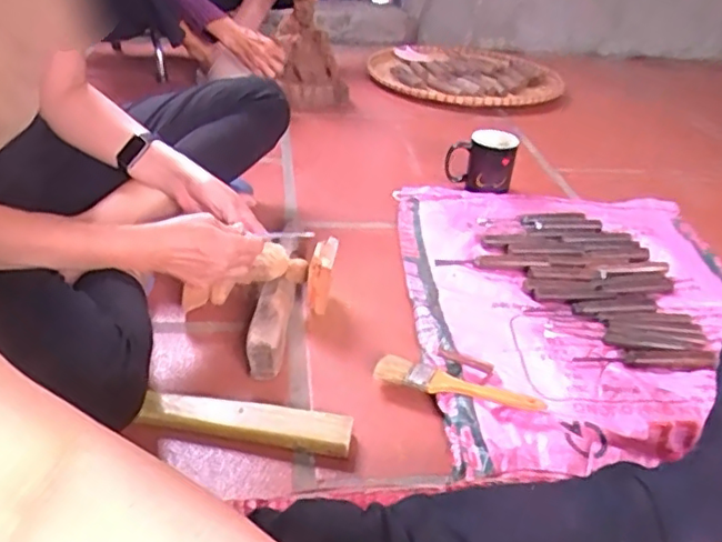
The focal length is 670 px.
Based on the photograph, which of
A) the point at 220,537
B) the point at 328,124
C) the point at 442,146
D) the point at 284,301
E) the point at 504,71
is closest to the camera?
the point at 220,537

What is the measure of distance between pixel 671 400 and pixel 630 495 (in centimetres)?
20.9

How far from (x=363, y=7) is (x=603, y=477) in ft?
5.189

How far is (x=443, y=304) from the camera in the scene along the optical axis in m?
0.869

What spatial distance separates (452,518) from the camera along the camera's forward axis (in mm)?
485

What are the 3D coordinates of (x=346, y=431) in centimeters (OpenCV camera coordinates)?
(-1.5, 15.6, 65.0)

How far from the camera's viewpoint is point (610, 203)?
112.4 centimetres

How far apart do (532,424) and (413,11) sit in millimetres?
1334

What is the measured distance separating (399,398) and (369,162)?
70.0cm

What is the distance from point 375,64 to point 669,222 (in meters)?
0.803

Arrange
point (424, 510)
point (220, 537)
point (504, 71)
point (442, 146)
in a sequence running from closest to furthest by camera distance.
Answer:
point (220, 537) → point (424, 510) → point (442, 146) → point (504, 71)

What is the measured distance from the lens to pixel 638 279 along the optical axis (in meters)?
0.918

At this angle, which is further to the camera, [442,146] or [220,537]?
[442,146]

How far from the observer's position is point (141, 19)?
135.0cm

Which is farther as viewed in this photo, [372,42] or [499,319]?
[372,42]

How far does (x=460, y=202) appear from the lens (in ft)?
3.549

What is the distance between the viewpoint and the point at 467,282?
2.979 feet

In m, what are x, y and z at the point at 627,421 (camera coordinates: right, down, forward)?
(0.271, 0.154, 0.680)

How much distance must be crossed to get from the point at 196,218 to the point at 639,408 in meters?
0.520

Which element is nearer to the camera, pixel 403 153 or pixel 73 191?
pixel 73 191

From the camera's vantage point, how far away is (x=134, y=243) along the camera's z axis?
0.707m

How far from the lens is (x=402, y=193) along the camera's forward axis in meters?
1.095

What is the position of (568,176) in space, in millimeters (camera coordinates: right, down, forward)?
(385, -177, 1241)
